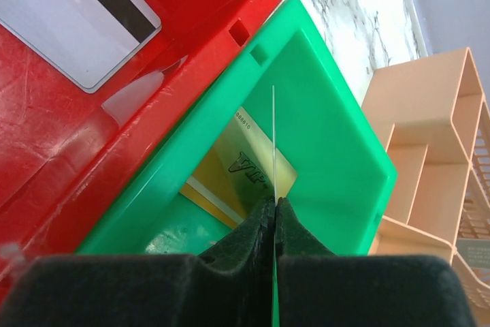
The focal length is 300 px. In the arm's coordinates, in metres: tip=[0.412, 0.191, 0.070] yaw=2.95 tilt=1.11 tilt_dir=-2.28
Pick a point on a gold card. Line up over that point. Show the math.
Gold card: pixel (230, 182)
Where the gripper would land: (224, 197)
Offset right in the picture ≈ 0.004 m
Offset up in the picture ≈ 0.009 m
Picture right, in the arm's axes = (cos(yaw), sin(yaw)) = (cos(2.95), sin(2.95)) = (-0.982, 0.190)
Picture up, in the arm's axes = (-sin(yaw), cos(yaw)) = (-0.190, -0.982)
Move = offset right * picture right + offset up * picture up = 0.004 * (-0.982, 0.190) + 0.009 * (-0.190, -0.982) = (-0.006, -0.008) m
Target = tip + move = (0.412, 0.191) + (-0.006, -0.008) = (0.406, 0.183) m
Distance to move = sqrt((-0.006)^2 + (-0.008)^2) = 0.010 m
Lined up before the move (within 0.02 m)? 0.010 < 0.02, so yes
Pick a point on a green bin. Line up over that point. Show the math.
Green bin: pixel (158, 208)
Where the gripper would land: (224, 197)
Offset right in the picture ≈ -0.068 m
Offset up in the picture ≈ 0.006 m (as if seen from straight overhead; perspective puts the point's pixel below the landing spot)
Picture right, in the arm's axes = (cos(yaw), sin(yaw)) = (cos(2.95), sin(2.95)) = (-0.982, 0.190)
Picture up, in the arm's axes = (-sin(yaw), cos(yaw)) = (-0.190, -0.982)
Move = offset right * picture right + offset up * picture up = -0.068 * (-0.982, 0.190) + 0.006 * (-0.190, -0.982) = (0.066, -0.019) m
Target = tip + move = (0.412, 0.191) + (0.066, -0.019) = (0.478, 0.172) m
Distance to move = sqrt(0.066^2 + (-0.019)^2) = 0.069 m
Lined up before the move (within 0.02 m)? 0.069 >= 0.02, so no
